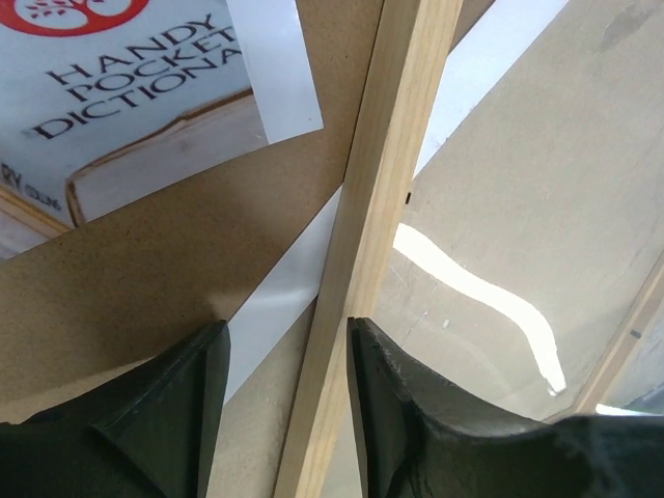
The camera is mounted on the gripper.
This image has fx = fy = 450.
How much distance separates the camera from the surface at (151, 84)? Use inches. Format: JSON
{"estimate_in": 4.1}
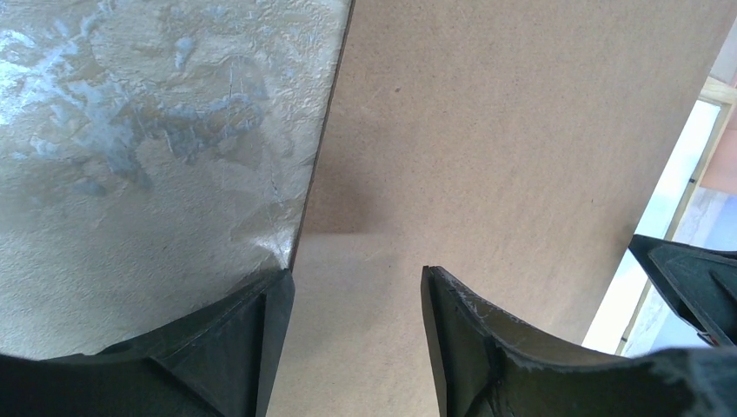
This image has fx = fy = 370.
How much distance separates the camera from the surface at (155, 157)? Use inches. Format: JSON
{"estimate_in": 4.1}
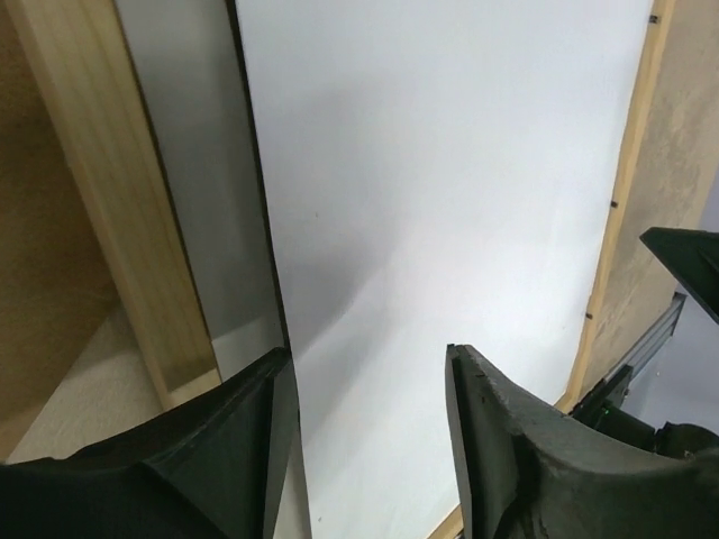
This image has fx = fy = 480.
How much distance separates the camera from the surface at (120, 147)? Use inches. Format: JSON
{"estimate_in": 4.7}
